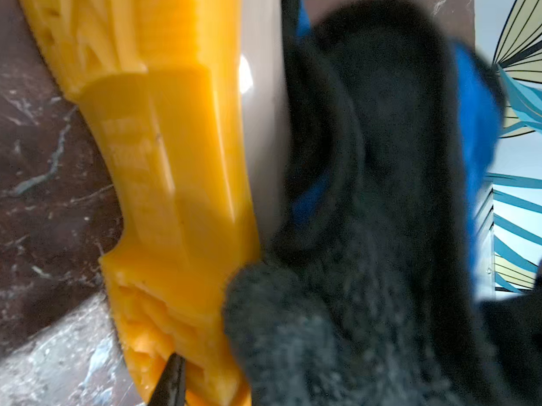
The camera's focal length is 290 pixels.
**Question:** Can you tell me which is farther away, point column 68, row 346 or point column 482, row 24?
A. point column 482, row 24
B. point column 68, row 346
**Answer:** A

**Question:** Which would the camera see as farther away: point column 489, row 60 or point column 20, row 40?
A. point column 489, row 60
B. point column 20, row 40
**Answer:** A

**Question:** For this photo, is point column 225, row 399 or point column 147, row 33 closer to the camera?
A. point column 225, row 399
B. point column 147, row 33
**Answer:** B

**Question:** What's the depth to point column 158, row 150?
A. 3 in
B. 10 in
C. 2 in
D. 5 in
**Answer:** A

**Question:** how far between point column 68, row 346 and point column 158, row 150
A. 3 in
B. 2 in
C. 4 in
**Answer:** C

